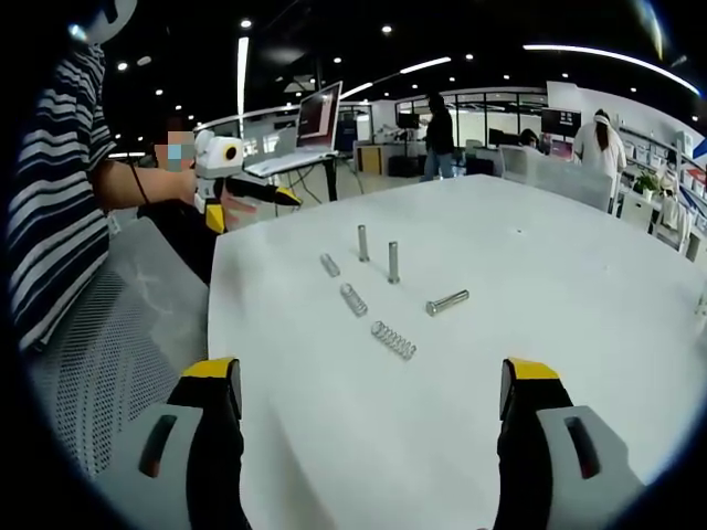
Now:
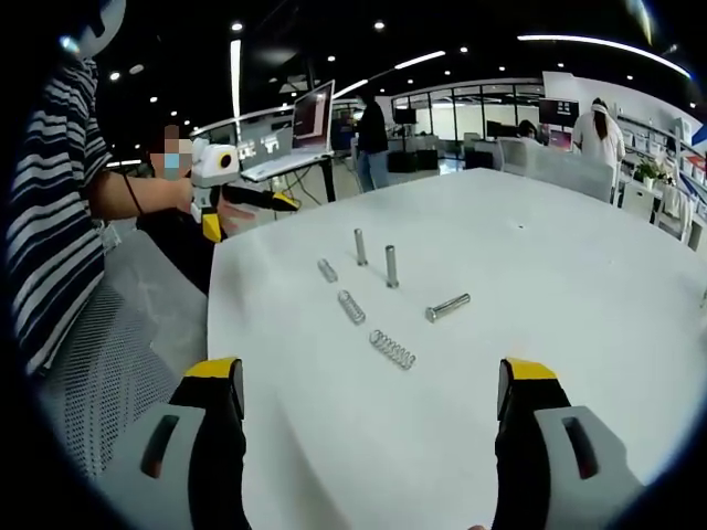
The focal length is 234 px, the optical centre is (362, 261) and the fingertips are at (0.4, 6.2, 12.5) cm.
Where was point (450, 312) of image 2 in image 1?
[449, 306]
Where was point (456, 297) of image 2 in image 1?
[455, 293]
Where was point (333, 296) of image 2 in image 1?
[335, 289]
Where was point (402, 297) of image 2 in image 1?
[403, 293]
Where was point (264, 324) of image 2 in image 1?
[264, 316]
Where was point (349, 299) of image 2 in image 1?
[351, 292]
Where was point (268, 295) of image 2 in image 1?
[269, 288]
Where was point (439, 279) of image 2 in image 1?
[439, 278]
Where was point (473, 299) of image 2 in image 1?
[471, 296]
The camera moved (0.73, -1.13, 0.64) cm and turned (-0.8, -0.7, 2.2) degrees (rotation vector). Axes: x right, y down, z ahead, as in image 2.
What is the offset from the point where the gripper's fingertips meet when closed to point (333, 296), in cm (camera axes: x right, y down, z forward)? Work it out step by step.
In image 1: (335, 289)
Lens distortion: small
Corrected for the turn = (335, 289) rotated by (0.8, 0.7, -2.2) degrees = (339, 287)
Disparity in y = 287 - 296 = -9 px, too small to triangulate
Depth by eye ≈ 31.4 cm
Right of the camera = (x - centre x) × depth / focal length = (333 - 362) × 31.4 / 234 = -3.9 cm
Down from the camera = (y - centre y) × depth / focal length = (296 - 261) × 31.4 / 234 = 4.7 cm
Offset = (right, down, depth) - fingertips = (-3.9, 4.7, 31.4) - (0.4, 6.2, 12.5) = (-4.3, -1.5, 18.9) cm
Between the fingers? no
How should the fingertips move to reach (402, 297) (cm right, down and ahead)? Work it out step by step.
In image 1: (403, 293)
Lens distortion: small
Corrected for the turn = (403, 293) rotated by (0.8, 0.7, -2.2) degrees = (407, 288)
Disparity in y = 288 - 297 = -9 px, too small to triangulate
Depth by eye ≈ 29.2 cm
Right of the camera ≈ 5.1 cm
Down from the camera ≈ 4.6 cm
Offset = (right, down, depth) - fingertips = (5.1, 4.6, 29.2) - (0.4, 6.2, 12.5) = (4.7, -1.6, 16.7) cm
Between the fingers? no
